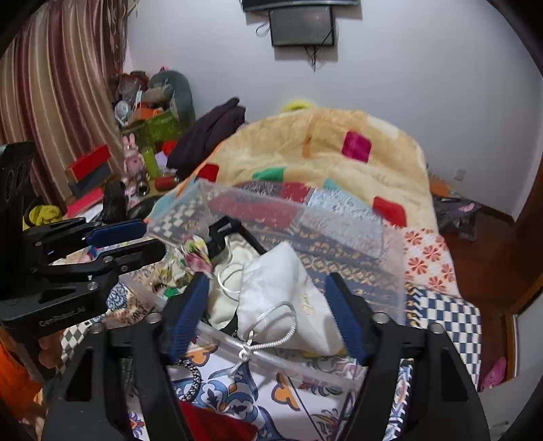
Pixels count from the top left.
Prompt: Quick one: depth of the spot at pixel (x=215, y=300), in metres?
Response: approximately 0.189 meters

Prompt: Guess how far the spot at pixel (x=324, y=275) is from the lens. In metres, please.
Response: approximately 0.240 meters

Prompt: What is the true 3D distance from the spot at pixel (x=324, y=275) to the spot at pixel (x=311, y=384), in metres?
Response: approximately 0.129 meters

